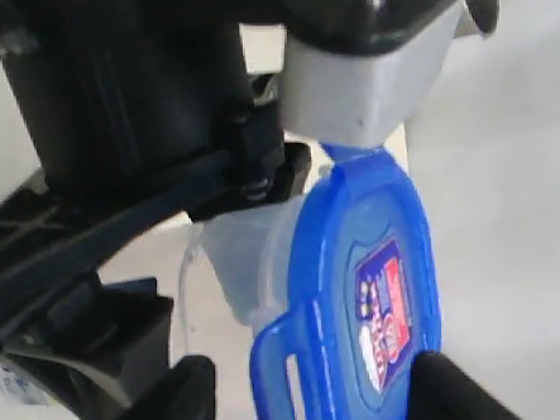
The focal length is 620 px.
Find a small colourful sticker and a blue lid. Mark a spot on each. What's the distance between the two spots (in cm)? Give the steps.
Small colourful sticker: pixel (383, 306), depth ≈ 17.6 cm
Blue lid: pixel (360, 316), depth ≈ 16.3 cm
Offset across the image ≈ 0.8 cm
Depth offset = 17.6 - 16.3 = 1.3 cm
Distance = sqrt(offset across the image^2 + depth offset^2) = sqrt(0.8^2 + 1.3^2) = 1.5 cm
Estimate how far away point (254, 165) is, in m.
0.16
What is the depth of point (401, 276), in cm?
18.7
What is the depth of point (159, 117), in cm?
14.6
